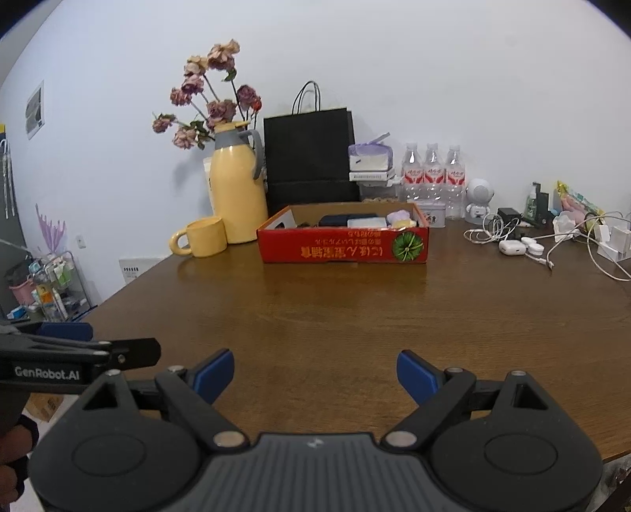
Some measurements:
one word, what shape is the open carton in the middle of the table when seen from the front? Rectangular
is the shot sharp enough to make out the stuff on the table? Yes, the items on the table are reasonably sharp and easy to make out.
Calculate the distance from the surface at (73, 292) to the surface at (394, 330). Roughly 210 centimetres
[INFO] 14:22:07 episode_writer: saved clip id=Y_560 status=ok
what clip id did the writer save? Y_560
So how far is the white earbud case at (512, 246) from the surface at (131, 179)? Roughly 139 centimetres
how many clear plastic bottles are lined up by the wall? three bottles
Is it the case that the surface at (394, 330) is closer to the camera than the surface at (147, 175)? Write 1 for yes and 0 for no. 1
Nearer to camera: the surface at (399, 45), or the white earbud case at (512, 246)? The white earbud case at (512, 246)
